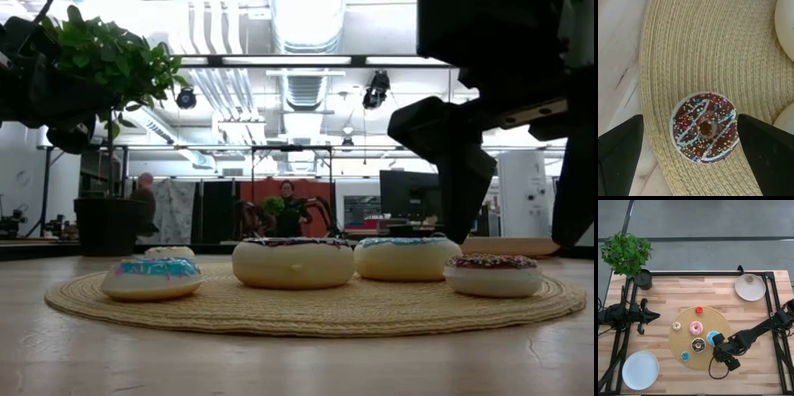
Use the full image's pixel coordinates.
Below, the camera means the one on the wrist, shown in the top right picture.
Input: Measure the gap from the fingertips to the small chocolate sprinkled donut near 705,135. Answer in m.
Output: 0.013 metres
